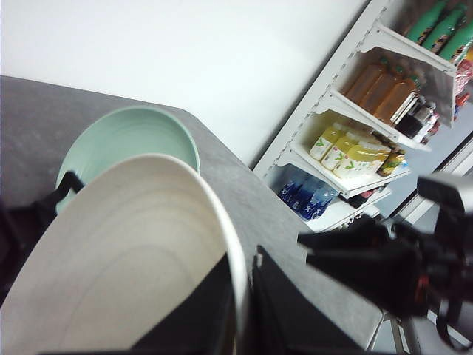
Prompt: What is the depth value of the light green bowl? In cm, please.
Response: 46.3 cm

